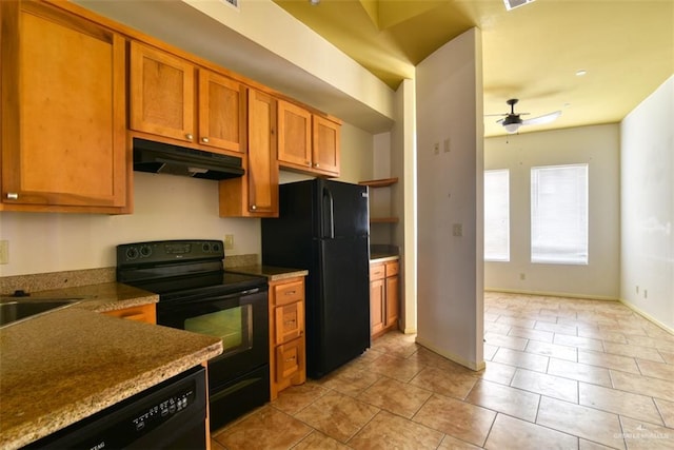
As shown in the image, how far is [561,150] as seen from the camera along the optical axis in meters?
5.44

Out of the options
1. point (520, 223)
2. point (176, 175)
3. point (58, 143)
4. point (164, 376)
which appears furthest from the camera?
point (520, 223)

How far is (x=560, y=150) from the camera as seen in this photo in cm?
545

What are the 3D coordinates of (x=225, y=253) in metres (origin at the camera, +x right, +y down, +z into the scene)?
(-0.95, 0.24, 2.70)

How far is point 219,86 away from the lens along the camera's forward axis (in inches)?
89.2

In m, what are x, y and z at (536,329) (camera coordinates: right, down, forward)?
(2.44, 1.28, 3.86)

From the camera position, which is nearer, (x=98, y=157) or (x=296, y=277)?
(x=98, y=157)

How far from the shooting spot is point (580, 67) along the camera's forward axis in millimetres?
3418

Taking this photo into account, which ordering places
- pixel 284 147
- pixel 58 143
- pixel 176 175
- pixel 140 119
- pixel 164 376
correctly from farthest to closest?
1. pixel 284 147
2. pixel 176 175
3. pixel 140 119
4. pixel 58 143
5. pixel 164 376

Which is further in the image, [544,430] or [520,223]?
[520,223]

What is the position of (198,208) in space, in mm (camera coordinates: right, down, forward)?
(-1105, -134, 2512)

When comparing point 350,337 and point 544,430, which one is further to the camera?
point 350,337

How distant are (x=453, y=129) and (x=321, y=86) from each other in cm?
131

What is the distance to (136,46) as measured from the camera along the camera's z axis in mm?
1831

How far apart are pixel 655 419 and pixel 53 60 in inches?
160

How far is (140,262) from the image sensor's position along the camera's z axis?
2090mm

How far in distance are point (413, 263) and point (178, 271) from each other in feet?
8.53

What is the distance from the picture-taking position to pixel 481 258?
9.30ft

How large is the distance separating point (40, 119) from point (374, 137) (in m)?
3.61

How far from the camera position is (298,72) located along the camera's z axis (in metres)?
2.70

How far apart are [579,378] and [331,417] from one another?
210cm

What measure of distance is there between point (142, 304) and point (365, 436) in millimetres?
1508

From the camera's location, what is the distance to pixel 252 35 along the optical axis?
2.22 m
